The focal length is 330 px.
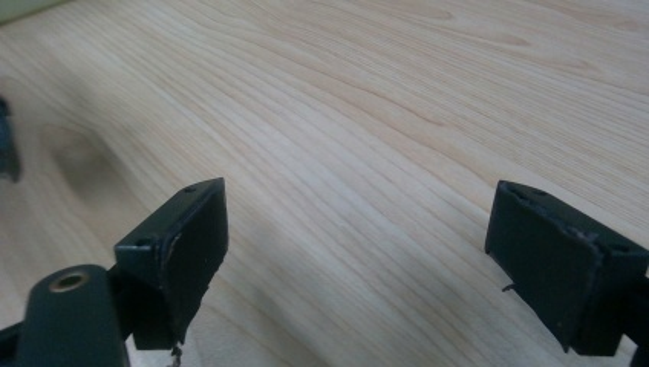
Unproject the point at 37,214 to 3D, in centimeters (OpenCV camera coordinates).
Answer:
(-11.6, 1.3, 13.4)

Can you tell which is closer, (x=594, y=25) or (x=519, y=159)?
(x=519, y=159)

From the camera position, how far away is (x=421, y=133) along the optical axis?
15.6 centimetres

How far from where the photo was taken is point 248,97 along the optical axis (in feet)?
0.572

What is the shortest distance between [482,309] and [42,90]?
0.238 m

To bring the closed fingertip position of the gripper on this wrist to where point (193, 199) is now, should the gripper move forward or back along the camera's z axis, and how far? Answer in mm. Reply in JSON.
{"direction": "back", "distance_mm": 43}

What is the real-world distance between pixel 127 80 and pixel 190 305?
0.167 meters

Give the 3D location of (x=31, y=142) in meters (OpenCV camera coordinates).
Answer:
(-0.140, -0.019, 0.158)

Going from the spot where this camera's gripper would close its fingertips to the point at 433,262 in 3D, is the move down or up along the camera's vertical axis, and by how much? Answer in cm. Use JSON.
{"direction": "down", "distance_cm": 2.2}

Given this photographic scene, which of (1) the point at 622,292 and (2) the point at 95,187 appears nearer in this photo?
(1) the point at 622,292

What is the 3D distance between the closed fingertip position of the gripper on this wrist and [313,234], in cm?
2.3

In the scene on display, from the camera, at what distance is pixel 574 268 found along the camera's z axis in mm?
66

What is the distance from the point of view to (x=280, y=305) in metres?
0.111

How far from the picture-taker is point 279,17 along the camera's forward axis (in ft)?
0.729

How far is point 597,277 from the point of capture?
2.41 inches

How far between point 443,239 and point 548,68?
0.132 meters

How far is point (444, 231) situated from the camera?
126 millimetres

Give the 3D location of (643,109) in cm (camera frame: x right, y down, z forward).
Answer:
(15.6, -3.6, 16.2)

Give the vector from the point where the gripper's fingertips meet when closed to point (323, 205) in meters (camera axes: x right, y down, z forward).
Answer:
(-0.009, 0.003, 0.022)

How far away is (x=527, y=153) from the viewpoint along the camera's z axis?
0.147 meters

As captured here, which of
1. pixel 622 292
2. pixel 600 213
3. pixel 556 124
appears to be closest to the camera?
pixel 622 292

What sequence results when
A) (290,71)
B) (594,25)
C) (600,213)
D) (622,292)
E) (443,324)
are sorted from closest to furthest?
(622,292), (443,324), (600,213), (290,71), (594,25)

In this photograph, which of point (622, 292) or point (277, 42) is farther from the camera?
point (277, 42)

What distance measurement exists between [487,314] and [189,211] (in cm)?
9.8

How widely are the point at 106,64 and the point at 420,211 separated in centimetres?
19.6

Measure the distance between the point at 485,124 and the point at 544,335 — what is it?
9.4 centimetres

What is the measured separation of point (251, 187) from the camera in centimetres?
14.0
